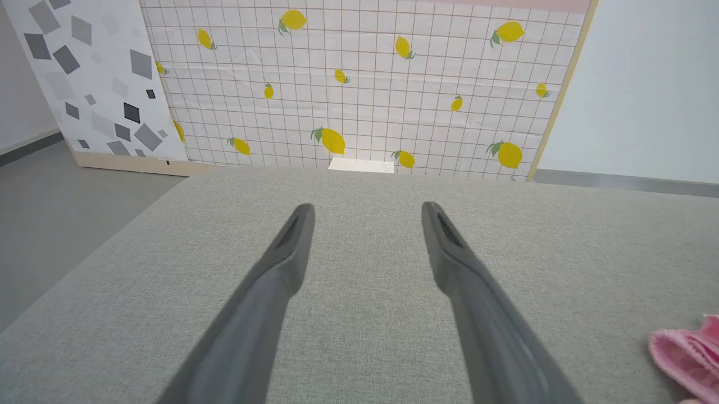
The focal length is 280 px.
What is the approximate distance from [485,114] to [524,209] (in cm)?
57.1

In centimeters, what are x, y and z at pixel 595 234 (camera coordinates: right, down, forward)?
(27.9, 5.1, 31.3)

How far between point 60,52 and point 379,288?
1326 millimetres

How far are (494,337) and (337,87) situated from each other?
33.93 inches

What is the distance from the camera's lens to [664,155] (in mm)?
1002

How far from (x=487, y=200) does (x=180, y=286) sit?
1.223 ft

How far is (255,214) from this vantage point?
34.7 cm

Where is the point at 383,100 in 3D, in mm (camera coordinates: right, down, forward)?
(83, -281, 854)

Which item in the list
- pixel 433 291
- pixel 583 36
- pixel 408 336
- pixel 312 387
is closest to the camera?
pixel 312 387

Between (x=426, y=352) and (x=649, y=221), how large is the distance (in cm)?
36.7

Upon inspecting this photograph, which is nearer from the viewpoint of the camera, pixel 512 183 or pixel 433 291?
pixel 433 291

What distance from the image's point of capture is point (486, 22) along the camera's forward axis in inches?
28.20

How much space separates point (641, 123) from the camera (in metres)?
0.954

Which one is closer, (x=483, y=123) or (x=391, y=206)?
(x=391, y=206)

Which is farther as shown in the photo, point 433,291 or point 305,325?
point 433,291

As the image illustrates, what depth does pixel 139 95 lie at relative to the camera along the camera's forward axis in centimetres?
93.1

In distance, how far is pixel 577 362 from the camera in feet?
0.635

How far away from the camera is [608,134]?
99.0 centimetres

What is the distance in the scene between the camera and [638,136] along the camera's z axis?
38.53 inches

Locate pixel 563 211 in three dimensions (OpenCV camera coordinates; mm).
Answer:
(270, 27, 353)

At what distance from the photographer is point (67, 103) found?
0.981 m

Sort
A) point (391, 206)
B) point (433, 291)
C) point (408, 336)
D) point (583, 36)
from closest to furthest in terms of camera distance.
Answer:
point (408, 336) < point (433, 291) < point (391, 206) < point (583, 36)

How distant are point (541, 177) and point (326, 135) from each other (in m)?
0.870
